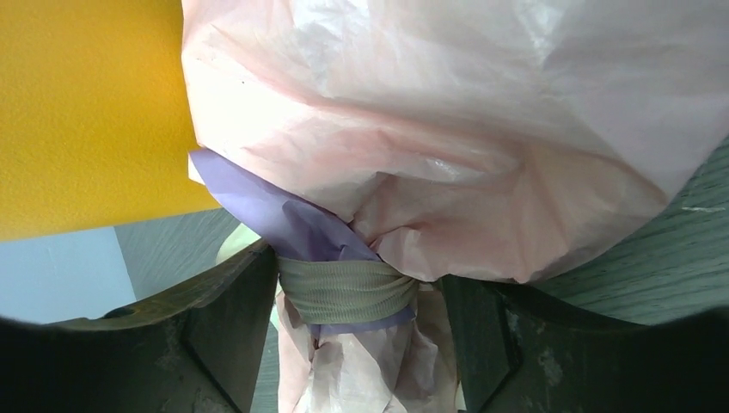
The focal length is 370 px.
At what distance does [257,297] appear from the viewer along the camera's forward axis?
11.3cm

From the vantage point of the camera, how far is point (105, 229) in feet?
2.617

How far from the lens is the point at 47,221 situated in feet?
0.473

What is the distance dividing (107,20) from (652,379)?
0.182 metres

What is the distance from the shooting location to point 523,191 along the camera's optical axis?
0.094 m

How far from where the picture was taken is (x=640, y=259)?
112 millimetres

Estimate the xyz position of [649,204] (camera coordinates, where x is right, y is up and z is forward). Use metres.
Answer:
(0.062, 0.001, 0.080)

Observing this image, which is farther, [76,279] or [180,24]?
[76,279]

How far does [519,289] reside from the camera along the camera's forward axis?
0.095 meters

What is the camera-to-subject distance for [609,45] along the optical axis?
7.1cm

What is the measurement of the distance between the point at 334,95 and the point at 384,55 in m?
0.017

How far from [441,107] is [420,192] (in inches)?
1.08

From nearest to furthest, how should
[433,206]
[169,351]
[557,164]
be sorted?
[169,351], [557,164], [433,206]

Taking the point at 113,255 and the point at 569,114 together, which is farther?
the point at 113,255

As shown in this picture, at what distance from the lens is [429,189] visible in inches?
4.10

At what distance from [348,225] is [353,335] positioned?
39 mm

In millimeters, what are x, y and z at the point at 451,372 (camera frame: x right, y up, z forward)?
(32, -63, 141)
